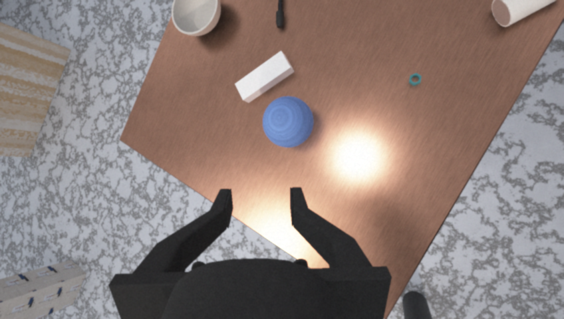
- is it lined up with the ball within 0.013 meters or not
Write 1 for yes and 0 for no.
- 0
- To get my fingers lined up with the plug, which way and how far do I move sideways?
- Right by 0.017 meters.
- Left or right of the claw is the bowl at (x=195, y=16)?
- Left.
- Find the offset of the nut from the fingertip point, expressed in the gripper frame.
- Right by 0.182 meters; up by 0.034 meters; forward by 0.220 meters.
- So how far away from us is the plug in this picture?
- 0.416 meters.
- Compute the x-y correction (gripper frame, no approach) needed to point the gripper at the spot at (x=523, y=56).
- Right by 0.286 meters; up by 0.059 meters.
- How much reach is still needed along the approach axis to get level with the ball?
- 0.189 meters.
